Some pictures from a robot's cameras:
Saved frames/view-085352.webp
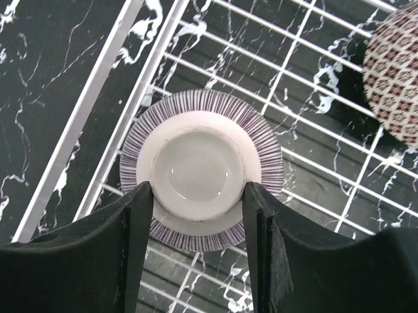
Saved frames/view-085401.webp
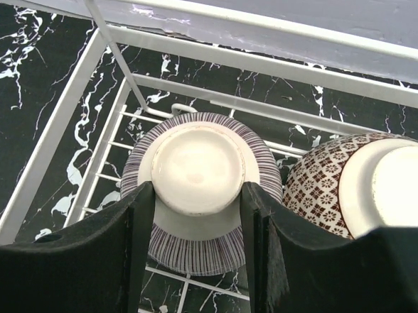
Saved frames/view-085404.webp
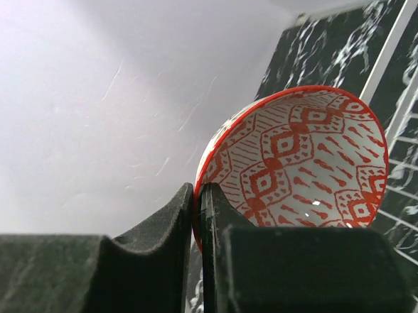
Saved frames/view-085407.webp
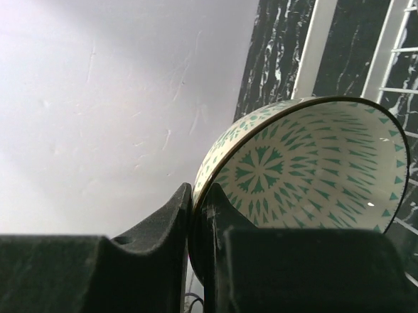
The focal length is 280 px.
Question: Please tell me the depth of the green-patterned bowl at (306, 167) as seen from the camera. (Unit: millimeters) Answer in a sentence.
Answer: Relative to the camera, the green-patterned bowl at (306, 167) sits at a depth of 172 mm.

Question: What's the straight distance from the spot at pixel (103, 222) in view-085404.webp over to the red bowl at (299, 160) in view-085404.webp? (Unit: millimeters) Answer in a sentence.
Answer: The red bowl at (299, 160) in view-085404.webp lies at a distance from the spot at pixel (103, 222) in view-085404.webp of about 650 mm.

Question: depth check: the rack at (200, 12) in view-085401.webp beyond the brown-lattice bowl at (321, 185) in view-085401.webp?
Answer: nope

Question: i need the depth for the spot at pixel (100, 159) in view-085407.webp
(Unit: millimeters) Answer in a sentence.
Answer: By my estimate, the spot at pixel (100, 159) in view-085407.webp is 677 mm from the camera.

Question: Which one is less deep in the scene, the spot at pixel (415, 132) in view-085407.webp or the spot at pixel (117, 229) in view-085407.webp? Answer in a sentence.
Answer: When the spot at pixel (415, 132) in view-085407.webp and the spot at pixel (117, 229) in view-085407.webp are compared by distance to the camera, the closer is the spot at pixel (415, 132) in view-085407.webp.

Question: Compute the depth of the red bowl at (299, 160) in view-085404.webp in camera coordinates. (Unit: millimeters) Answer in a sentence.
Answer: The camera sees the red bowl at (299, 160) in view-085404.webp at a depth of 176 mm.

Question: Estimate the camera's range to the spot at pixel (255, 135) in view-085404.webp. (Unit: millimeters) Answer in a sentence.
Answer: The image puts the spot at pixel (255, 135) in view-085404.webp at a depth of 172 mm.

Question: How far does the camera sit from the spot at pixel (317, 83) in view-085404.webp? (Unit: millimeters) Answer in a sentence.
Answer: Along the camera's viewing axis, the spot at pixel (317, 83) in view-085404.webp is 509 mm out.

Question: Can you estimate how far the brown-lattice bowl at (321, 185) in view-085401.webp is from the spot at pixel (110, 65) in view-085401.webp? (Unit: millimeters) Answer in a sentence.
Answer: The estimated distance from the brown-lattice bowl at (321, 185) in view-085401.webp to the spot at pixel (110, 65) in view-085401.webp is 242 mm.

